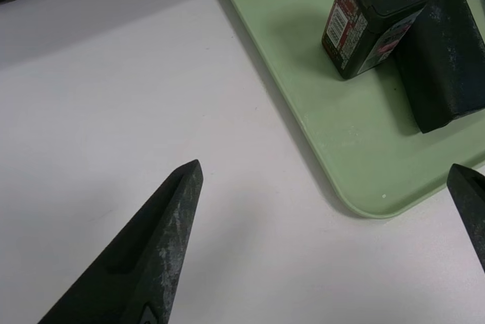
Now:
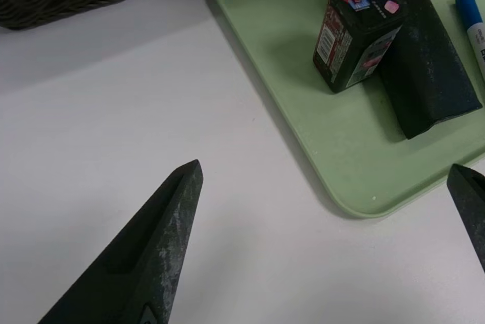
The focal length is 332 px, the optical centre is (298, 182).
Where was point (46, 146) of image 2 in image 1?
[35, 135]
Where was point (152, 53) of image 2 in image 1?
[146, 33]
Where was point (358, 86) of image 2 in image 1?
[371, 72]
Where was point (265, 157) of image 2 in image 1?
[268, 149]
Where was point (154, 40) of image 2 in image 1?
[149, 17]
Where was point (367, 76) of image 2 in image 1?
[381, 61]
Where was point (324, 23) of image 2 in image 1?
[336, 3]
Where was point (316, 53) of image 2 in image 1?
[325, 35]
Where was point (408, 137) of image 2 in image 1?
[423, 130]
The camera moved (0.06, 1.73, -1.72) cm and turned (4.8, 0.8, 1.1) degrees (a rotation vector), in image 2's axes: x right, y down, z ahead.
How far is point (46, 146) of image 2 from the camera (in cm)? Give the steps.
Match in image 1: (35, 135)
Lens distortion: small
Without the rotation = (35, 135) rotated by (-4.8, -0.8, -1.1) degrees = (29, 168)
Parallax in y = 168 − 146 = 22 px
Pixels from centre = 168 − 182 = -14 px
Depth = (focal length × move down − pixels from centre × move ahead) ÷ parallax = (332 × 1.73 − (-14) × (-1.72)) ÷ 22 = (574.36 − 24.08) ÷ 22 = 550.28 ÷ 22 = 25.0 cm
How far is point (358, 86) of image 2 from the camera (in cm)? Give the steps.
Match in image 1: (371, 72)
Lens distortion: small
Without the rotation = (371, 72) rotated by (-4.8, -0.8, -1.1) degrees = (363, 101)
Parallax in y = 101 − 86 = 15 px
Pixels from centre = 101 − 182 = -81 px
Depth = (focal length × move down − pixels from centre × move ahead) ÷ parallax = (332 × 1.73 − (-81) × (-1.72)) ÷ 15 = (574.36 − 139.32) ÷ 15 = 435.04 ÷ 15 = 29.0 cm
